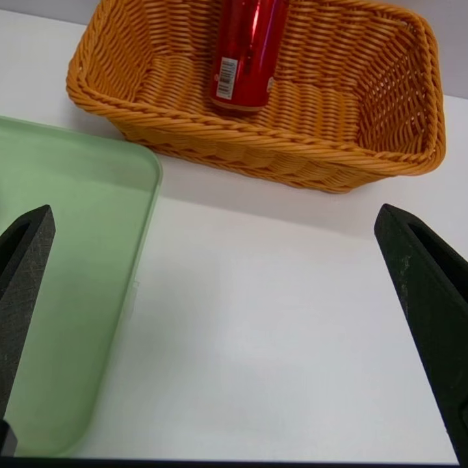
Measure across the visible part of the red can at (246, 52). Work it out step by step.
True size ~ 5.4 cm
Edges: (216, 47), (277, 58)
Size in the image = sqrt((277 - 216)**2 + (58 - 47)**2) = 62 px
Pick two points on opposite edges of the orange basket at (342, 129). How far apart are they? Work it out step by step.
True size ~ 29.6 cm
Edges: (68, 96), (443, 96)
Size in the image = 443 - 68 = 375 px
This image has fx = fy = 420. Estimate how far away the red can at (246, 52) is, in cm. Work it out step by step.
Distance = focal length * true size / size in the image = 420 * 5.4 / 62 = 36.6 cm
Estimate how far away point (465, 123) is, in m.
0.45
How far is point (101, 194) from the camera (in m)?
0.38
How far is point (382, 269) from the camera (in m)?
0.36
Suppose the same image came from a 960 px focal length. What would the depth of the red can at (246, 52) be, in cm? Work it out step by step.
Distance = focal length * true size / size in the image = 960 * 5.4 / 62 = 83.6 cm
